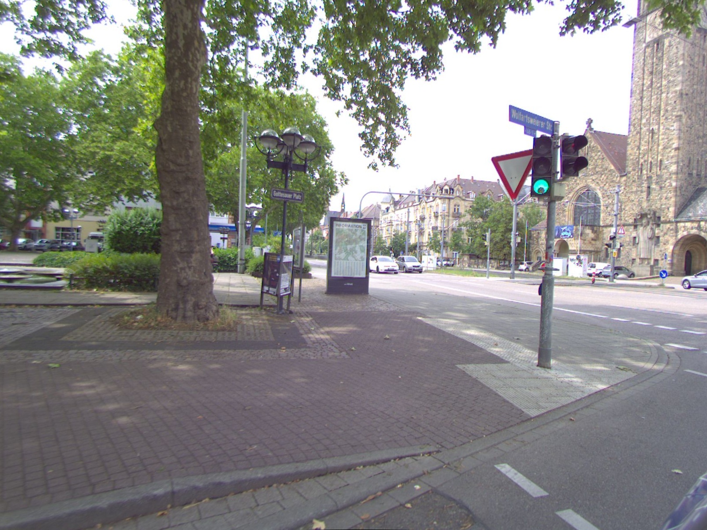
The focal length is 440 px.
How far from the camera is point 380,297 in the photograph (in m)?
13.0

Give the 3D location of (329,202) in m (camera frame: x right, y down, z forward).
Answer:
(-3.03, -7.62, 55.27)

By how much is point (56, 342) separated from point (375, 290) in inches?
426

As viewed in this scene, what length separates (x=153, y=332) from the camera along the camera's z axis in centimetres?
700

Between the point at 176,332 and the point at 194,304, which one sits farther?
the point at 194,304

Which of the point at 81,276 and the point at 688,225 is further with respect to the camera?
the point at 688,225

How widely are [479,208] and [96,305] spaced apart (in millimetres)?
76431

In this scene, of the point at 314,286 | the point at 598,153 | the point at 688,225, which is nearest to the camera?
the point at 314,286

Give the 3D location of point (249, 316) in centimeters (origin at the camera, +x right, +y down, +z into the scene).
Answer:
(-210, 101, 893)

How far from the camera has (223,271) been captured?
887 inches

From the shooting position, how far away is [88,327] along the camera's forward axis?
7137 mm

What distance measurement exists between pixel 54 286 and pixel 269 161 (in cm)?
633

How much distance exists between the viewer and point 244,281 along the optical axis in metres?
17.0

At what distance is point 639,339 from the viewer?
26.9 ft

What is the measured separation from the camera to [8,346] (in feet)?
19.2

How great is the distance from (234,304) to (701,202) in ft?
189

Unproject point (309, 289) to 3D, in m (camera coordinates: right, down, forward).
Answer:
(-1.50, 0.81, 14.84)

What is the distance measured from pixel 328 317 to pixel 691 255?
194ft

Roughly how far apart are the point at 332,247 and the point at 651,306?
443 inches

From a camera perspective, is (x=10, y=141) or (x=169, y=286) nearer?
(x=169, y=286)

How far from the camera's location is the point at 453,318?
9.75 metres

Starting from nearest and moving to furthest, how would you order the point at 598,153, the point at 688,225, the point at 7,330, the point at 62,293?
the point at 7,330
the point at 62,293
the point at 688,225
the point at 598,153

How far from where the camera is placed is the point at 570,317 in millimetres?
11967
